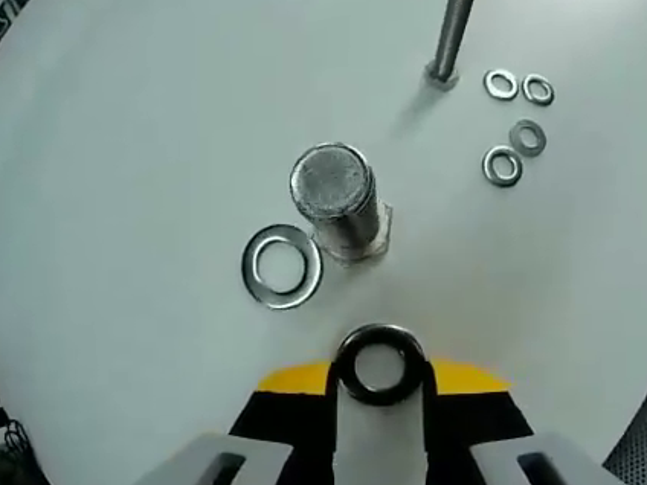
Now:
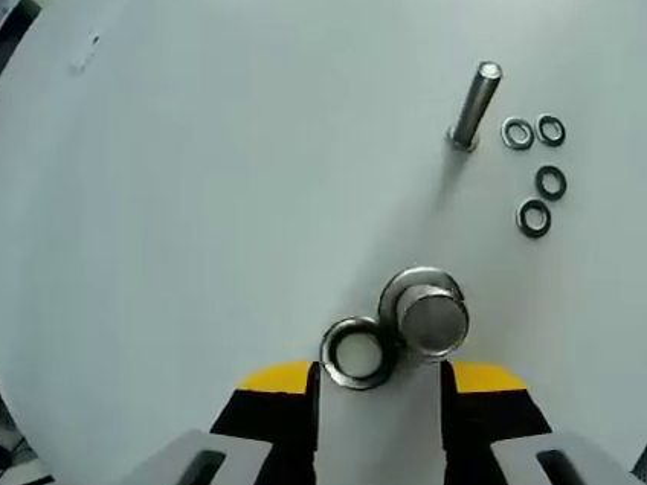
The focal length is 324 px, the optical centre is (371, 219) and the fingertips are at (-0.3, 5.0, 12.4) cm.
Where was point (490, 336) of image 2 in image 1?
[434, 287]
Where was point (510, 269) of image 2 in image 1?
[467, 214]
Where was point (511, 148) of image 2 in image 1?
[492, 97]
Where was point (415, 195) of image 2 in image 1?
[382, 119]
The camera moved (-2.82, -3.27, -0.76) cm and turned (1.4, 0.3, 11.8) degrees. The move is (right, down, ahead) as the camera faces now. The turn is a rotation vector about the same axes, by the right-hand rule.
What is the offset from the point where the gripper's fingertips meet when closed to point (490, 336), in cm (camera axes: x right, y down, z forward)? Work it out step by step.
Same point in image 1: (434, 287)
Lens distortion: too large to triangulate
Depth by eye ~ 14.3 cm
Right of the camera ~ 5.8 cm
Down from the camera ~ 5.7 cm
Offset = (right, down, depth) - fingertips = (5.8, 5.7, 14.3) - (-0.3, 5.0, 12.4) = (6.1, 0.7, 1.9) cm
Would the fingertips close on that exact spot? no
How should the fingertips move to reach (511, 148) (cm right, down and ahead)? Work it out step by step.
Same point in image 1: (492, 97)
Lens distortion: too large to triangulate
Depth by eye ~ 16.1 cm
Right of the camera ~ 7.6 cm
Down from the camera ~ -3.9 cm
Offset = (right, down, depth) - fingertips = (7.6, -3.9, 16.1) - (-0.3, 5.0, 12.4) = (7.9, -8.9, 3.7) cm
Would the fingertips close on that exact spot? no
